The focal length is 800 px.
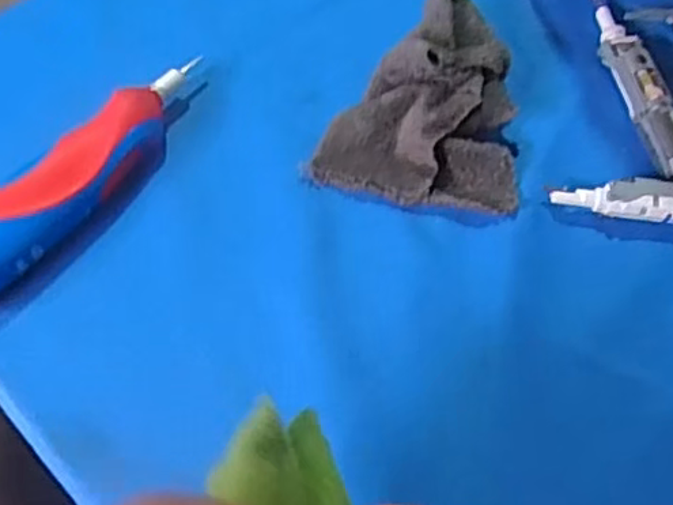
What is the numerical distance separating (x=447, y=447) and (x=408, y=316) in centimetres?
5.9

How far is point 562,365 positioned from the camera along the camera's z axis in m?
0.34

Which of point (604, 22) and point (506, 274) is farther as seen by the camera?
point (604, 22)

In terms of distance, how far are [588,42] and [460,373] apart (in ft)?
0.62

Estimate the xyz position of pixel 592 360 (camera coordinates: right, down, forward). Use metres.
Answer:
(0.110, 0.046, 0.339)

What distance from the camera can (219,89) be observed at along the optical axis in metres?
0.40

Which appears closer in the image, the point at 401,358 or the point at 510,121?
the point at 401,358

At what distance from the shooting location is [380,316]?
0.35 meters

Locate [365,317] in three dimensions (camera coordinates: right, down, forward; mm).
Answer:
(13, 29, 350)

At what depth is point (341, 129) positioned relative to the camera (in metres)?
0.38

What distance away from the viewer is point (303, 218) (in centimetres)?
36.8

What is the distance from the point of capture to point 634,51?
393 millimetres

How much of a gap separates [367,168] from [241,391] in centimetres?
11.7

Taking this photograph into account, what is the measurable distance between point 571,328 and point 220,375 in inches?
6.03

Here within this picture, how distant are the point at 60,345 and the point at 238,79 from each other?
153 millimetres

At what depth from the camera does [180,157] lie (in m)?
0.38

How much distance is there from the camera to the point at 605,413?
329mm

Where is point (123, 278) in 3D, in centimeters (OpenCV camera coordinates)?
(-9.4, 1.1, 35.6)

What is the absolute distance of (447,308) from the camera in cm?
34.8

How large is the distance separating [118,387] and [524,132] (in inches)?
8.70
